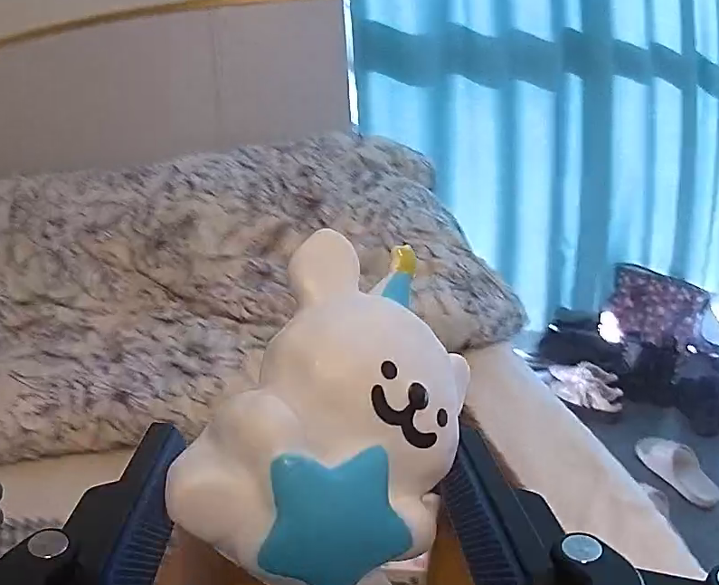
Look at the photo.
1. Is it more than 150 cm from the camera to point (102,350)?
No
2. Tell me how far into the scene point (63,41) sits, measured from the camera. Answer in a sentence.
That's 110.5 cm.
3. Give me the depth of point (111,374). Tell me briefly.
Depth: 64.0 cm.
